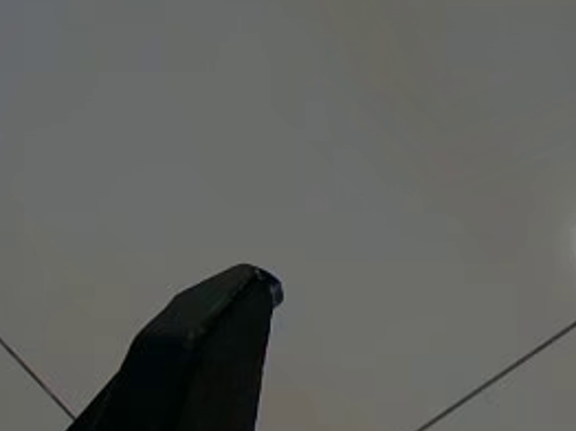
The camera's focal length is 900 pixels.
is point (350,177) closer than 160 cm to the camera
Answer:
yes
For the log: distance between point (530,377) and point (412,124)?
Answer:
about 21 cm
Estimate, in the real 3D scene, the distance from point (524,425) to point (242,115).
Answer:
about 31 cm
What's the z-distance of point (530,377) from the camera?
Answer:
about 65 cm
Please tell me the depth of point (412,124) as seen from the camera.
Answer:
about 62 cm
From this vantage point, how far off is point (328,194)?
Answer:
about 66 cm
